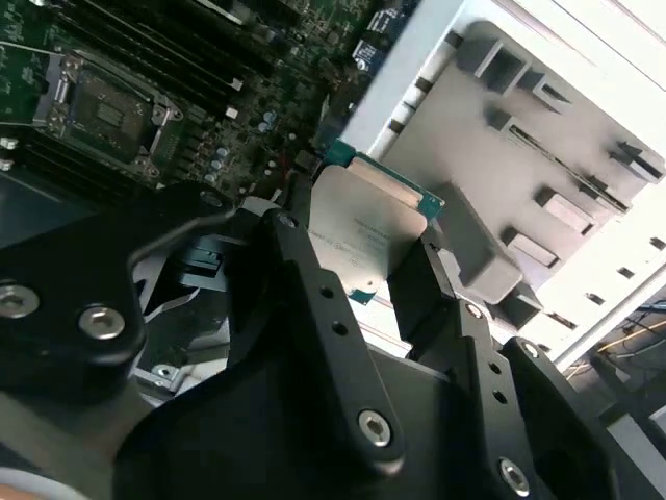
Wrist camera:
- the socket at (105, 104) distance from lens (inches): 12.9
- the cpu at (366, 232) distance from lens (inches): 5.8
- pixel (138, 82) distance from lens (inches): 12.6
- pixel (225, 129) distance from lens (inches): 13.4
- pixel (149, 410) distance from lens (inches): 2.4
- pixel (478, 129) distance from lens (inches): 13.7
